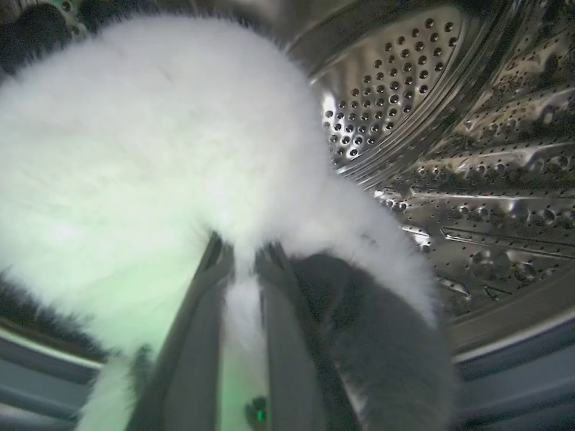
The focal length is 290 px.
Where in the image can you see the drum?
[469, 120]

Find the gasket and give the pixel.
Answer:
[541, 371]

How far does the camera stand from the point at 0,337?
109 mm

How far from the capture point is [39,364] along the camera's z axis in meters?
0.12

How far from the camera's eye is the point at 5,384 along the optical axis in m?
0.10

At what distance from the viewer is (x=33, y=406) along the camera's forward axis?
0.10m

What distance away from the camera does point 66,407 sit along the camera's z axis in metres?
0.11
